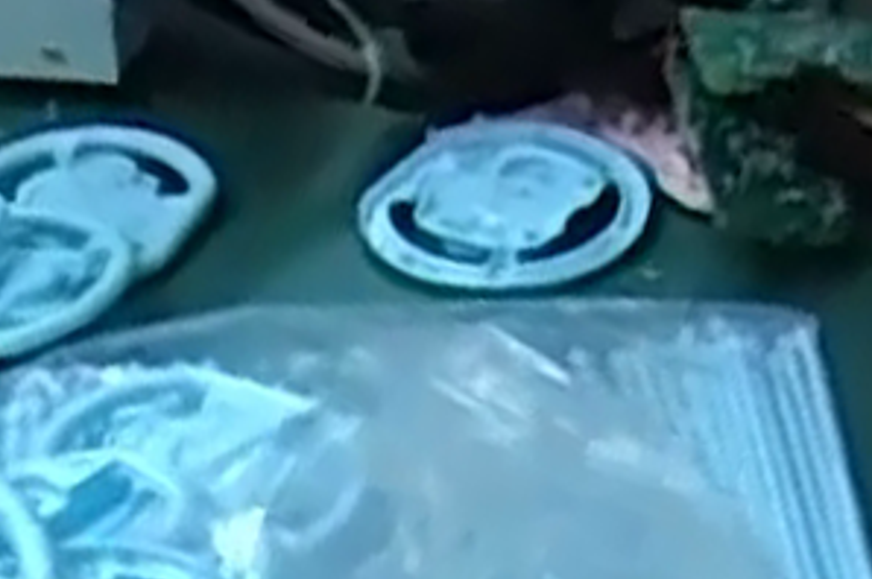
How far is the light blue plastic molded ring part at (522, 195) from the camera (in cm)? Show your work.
Edges: (357, 205), (653, 205)
Actual size ≈ 11.2 cm
Size in pixels = 653 - 357 = 296 px
Focal length ≈ 2270 px
Depth = focal length × actual size / size in pixels = 2270 × 11.2 / 296 = 85.9 cm
